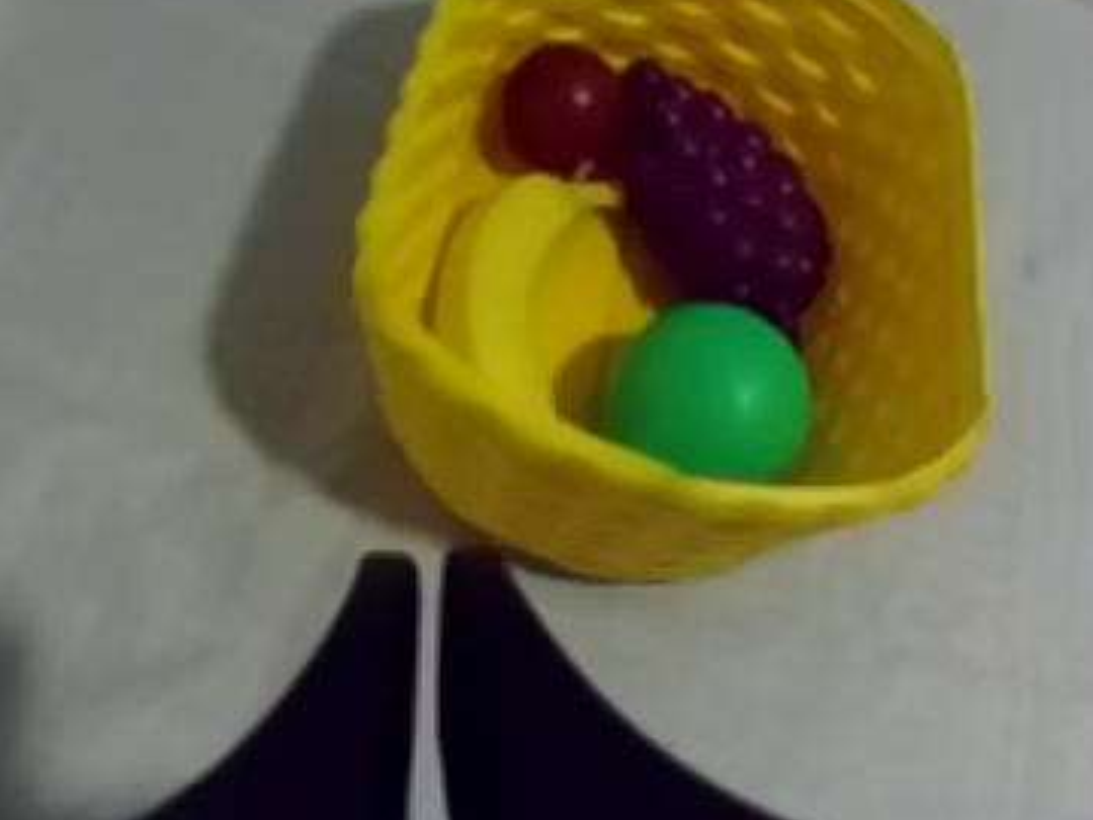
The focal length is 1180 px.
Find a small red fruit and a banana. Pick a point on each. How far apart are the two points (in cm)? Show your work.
Small red fruit: at (563, 107), depth ≈ 43.5 cm
Banana: at (517, 274), depth ≈ 40.3 cm
Offset across the image ≈ 6.7 cm
Depth offset = 43.5 - 40.3 = 3.2 cm
Total distance = √(offset across the image² + depth offset²) = √(6.7² + 3.2²) = 7.4 cm
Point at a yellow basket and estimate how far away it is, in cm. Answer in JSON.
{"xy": [599, 511], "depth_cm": 29.8}
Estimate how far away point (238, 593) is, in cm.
35.5
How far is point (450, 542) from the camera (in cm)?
37.0
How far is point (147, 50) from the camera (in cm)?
46.9
